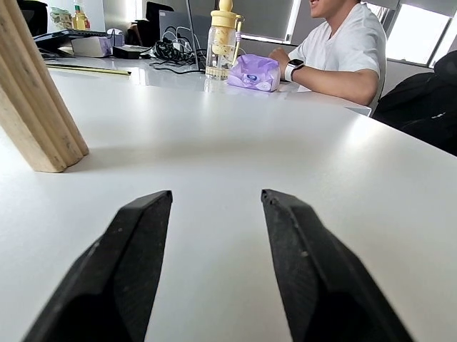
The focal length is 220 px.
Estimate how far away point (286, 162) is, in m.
0.250
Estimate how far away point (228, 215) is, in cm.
15.9
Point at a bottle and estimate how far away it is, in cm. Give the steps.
Position in the image: (221, 36)
Edges: (208, 38), (239, 41)
Size in pixels = √((239 - 208)² + (41 - 38)²) = 31 px
Actual size ≈ 9.3 cm
Depth = focal length · actual size / size in pixels = 220 · 9.3 / 31 = 66.0 cm
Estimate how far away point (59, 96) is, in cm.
18.1
